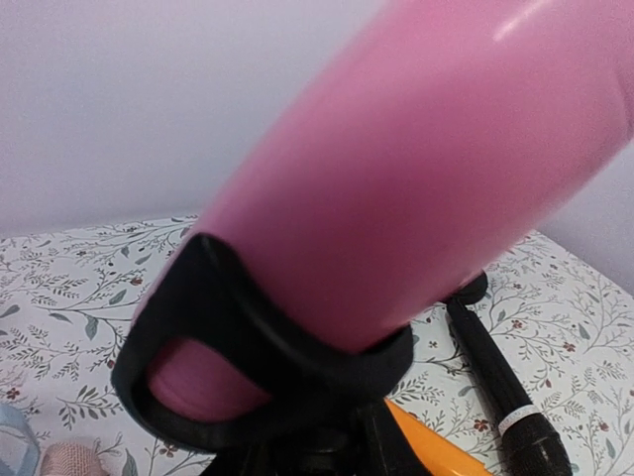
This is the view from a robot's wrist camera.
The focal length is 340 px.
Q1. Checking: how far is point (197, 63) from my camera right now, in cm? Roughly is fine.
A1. 46 cm

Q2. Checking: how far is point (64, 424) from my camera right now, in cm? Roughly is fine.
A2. 19 cm

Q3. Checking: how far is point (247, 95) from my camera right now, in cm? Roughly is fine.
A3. 51 cm

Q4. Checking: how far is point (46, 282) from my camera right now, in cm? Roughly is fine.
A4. 34 cm

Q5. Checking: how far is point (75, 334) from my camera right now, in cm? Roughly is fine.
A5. 28 cm

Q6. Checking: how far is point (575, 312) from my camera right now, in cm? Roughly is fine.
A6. 36 cm

